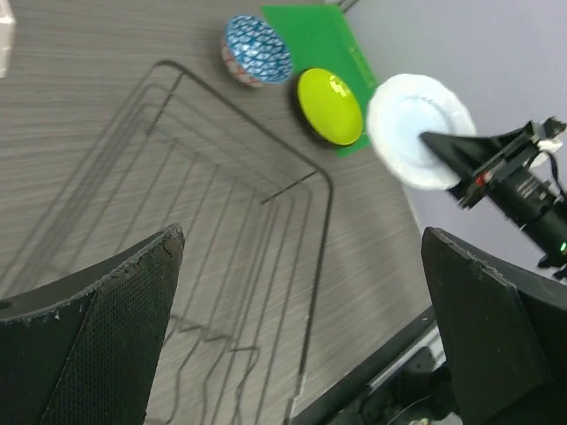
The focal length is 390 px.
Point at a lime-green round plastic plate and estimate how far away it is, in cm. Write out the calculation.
Pixel: (329, 105)
Opposite edges: (306, 71), (353, 142)
Span in the image = √((353 − 306)² + (142 − 71)²) = 85 px
Real span ≈ 15.1 cm
Distance from the camera = focal length × real span / span in the image = 390 × 15.1 / 85 = 69.3 cm
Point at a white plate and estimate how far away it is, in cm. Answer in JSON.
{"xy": [409, 105], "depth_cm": 47.4}
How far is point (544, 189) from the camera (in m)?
0.431
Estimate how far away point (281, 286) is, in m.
0.529
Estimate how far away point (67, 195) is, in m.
0.394
